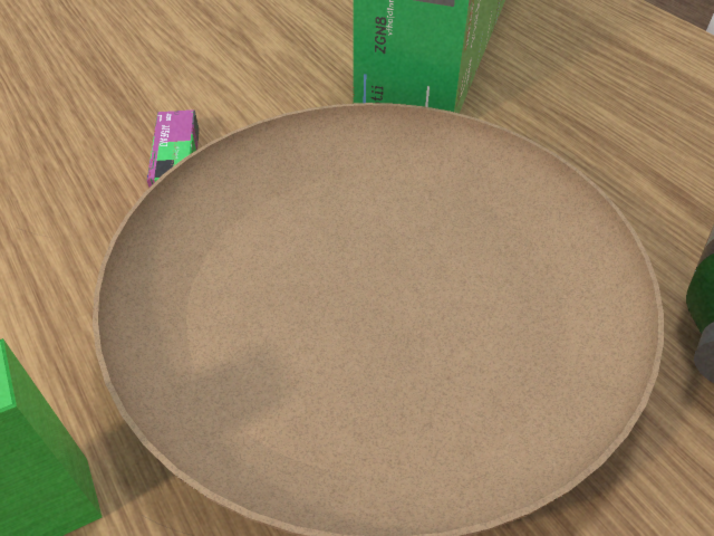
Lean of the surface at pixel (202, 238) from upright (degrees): 68°
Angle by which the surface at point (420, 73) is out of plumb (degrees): 0°
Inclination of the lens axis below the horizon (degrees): 48°
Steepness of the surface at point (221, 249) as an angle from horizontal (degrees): 0°
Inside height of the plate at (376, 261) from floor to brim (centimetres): 2.6cm
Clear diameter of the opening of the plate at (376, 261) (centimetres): 24.9cm
